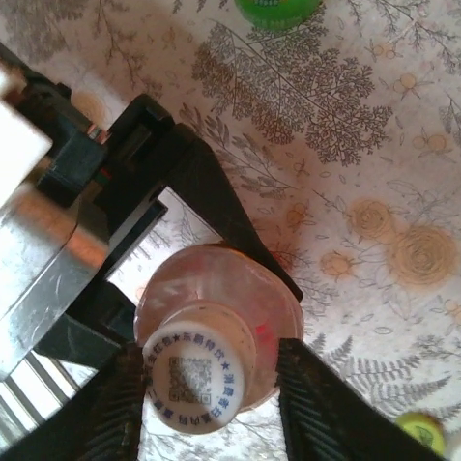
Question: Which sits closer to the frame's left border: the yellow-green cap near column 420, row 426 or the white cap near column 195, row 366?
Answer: The white cap.

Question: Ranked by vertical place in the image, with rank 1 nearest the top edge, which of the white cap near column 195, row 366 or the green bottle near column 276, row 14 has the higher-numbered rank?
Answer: The white cap.

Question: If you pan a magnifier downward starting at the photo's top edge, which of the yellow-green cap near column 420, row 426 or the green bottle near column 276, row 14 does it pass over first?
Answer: The green bottle.

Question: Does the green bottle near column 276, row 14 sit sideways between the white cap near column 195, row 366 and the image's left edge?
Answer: No.

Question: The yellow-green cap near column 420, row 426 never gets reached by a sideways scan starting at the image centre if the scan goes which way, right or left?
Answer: Left.

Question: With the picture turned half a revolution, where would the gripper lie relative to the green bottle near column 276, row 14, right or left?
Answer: Right.

